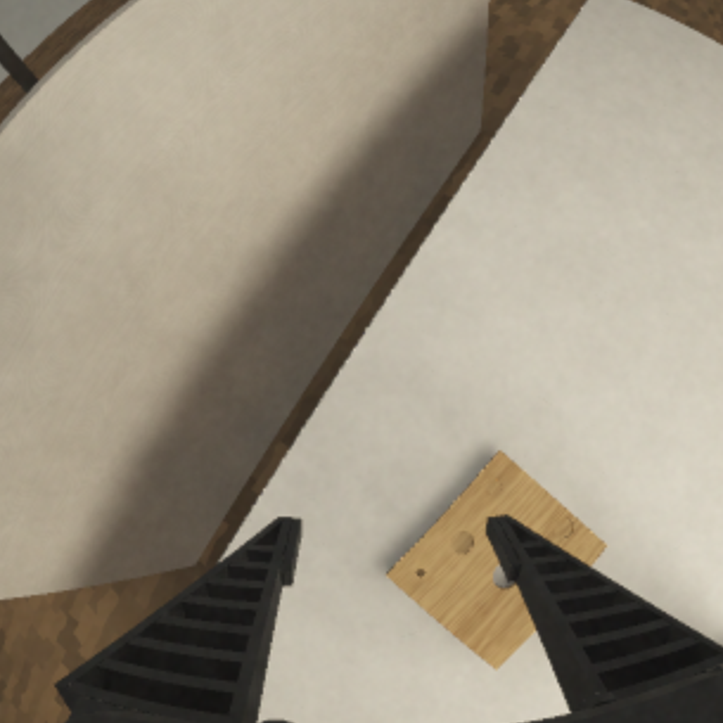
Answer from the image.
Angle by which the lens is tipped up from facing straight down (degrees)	19
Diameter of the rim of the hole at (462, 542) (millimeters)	23
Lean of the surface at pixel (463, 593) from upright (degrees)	90
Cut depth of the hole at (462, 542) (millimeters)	5
